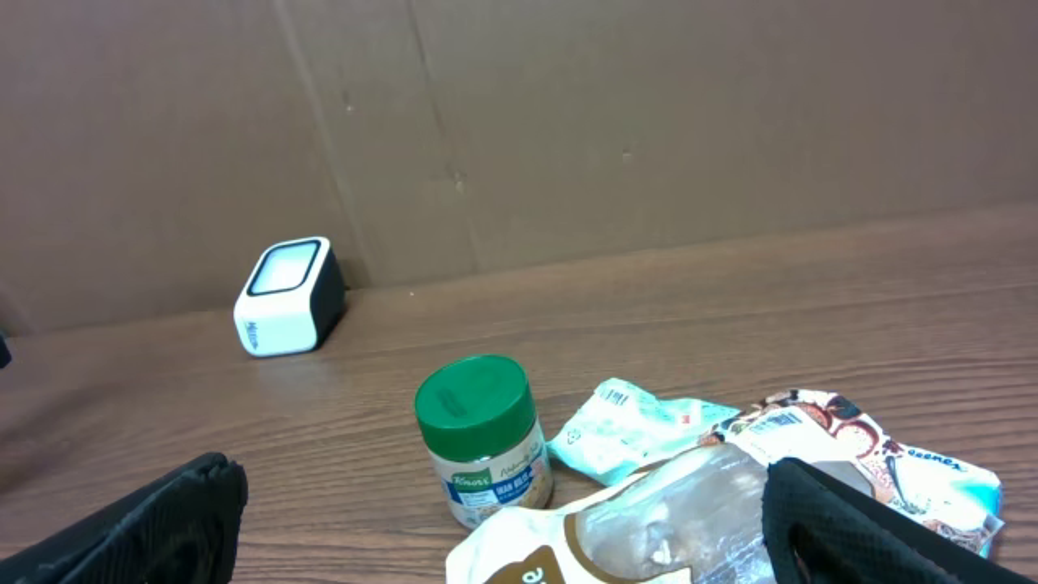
Which of the two, the teal packet at (628,429) or the white barcode scanner at (289,307), is further from the camera? white barcode scanner
Ignore everything else; how wide is the white barcode scanner at (289,307) (cm)? Just the number. 11.7
Estimate depth: the green-lidded jar at (474,399). [cm] Just the number. 28.5
Edge to edge, how wide is the green-lidded jar at (474,399) (cm)? Just the number. 6.0
